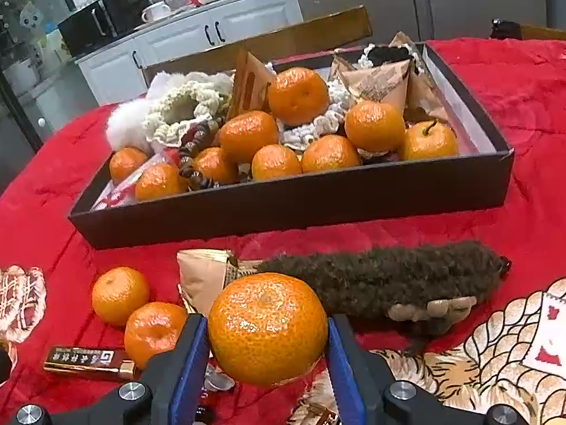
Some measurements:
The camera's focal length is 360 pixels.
Input: If a cursor moved straight across the picture from right to left, would it pass the tangerine located at (268, 328) before the brown furry strip?
[1] yes
[2] no
Output: 2
Input: To set a cup at the far right of the pair in the image, next to which object should it go, the brown furry strip or the tangerine located at (268, 328)?
[1] the tangerine
[2] the brown furry strip
Output: 2
